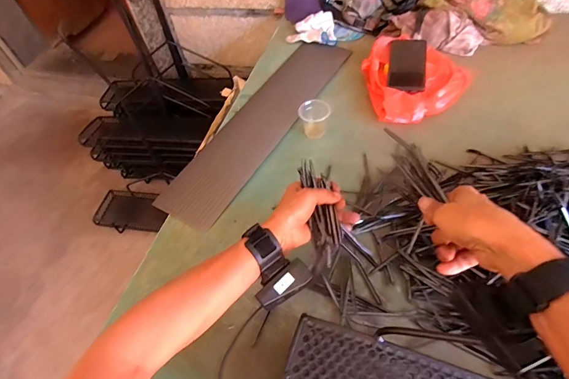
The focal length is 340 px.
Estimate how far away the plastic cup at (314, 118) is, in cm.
70.7
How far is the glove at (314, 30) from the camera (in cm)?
93.8
